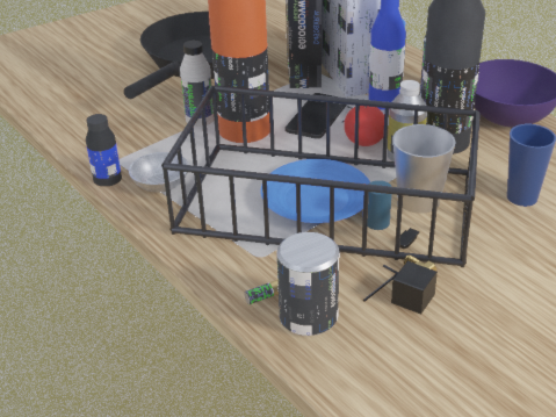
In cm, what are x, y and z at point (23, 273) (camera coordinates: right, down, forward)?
(-61.7, 15.8, 209.7)

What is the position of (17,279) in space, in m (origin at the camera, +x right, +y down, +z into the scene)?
(-0.626, 0.171, 2.080)

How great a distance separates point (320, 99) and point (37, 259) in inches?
44.69

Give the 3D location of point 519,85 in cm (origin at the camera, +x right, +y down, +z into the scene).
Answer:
(43.9, -22.4, 147.0)

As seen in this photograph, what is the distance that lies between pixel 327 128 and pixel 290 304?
0.39 m

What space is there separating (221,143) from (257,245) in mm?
281

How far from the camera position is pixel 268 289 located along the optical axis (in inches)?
42.00

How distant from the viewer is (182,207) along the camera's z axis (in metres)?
1.22

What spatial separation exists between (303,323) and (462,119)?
0.49 meters

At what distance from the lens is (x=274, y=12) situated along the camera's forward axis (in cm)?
182.6

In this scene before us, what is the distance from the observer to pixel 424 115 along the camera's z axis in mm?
1277

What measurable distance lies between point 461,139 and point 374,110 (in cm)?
15.0

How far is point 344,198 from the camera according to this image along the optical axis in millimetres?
1243

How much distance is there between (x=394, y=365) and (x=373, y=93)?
62.3cm

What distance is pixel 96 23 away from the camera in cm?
178.7

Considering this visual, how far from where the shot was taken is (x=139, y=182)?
49.08 inches

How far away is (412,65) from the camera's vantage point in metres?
1.61

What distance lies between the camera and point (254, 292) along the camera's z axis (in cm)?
106.1
